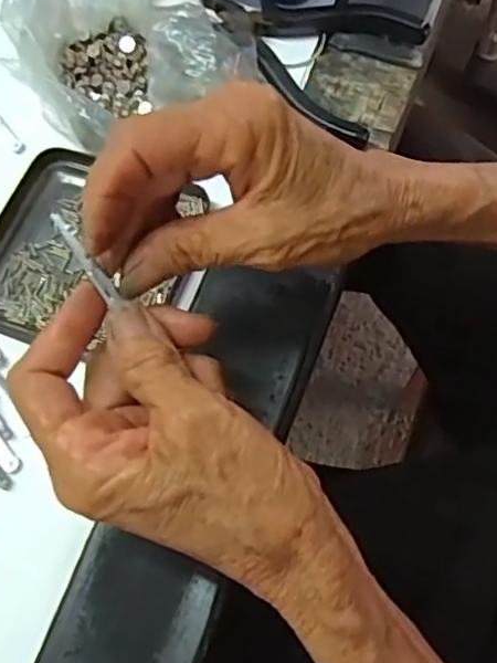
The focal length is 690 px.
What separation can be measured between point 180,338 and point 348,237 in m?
0.07

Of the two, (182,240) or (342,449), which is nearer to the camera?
(182,240)

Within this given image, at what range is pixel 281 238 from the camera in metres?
0.23

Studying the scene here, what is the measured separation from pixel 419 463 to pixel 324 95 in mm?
236

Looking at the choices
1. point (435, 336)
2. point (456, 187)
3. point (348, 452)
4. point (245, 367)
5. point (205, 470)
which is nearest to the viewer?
point (205, 470)

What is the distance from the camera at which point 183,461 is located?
20.9 centimetres

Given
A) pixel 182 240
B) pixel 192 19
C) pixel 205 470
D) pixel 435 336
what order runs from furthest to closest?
pixel 435 336 → pixel 192 19 → pixel 182 240 → pixel 205 470

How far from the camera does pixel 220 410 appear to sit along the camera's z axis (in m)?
0.21

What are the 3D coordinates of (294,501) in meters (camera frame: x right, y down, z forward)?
(0.014, 0.050, 0.210)

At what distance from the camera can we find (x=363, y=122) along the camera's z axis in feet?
1.19

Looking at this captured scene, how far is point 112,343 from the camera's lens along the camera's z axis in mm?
237

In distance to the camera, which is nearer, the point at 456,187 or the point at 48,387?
the point at 48,387

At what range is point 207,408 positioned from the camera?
0.692 feet

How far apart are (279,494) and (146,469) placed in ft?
0.13

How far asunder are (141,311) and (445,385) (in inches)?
10.89

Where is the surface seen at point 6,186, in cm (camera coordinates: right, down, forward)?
(-12.6, -7.6, 35.9)

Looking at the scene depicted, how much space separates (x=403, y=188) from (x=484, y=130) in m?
0.93

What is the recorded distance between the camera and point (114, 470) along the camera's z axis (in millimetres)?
210

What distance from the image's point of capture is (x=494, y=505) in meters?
0.43

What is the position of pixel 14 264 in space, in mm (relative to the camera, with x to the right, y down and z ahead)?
(-114, -33, 340)

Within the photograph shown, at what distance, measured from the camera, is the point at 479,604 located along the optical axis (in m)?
0.40

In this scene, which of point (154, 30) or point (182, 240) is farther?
point (154, 30)

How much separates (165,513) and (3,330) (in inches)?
6.14
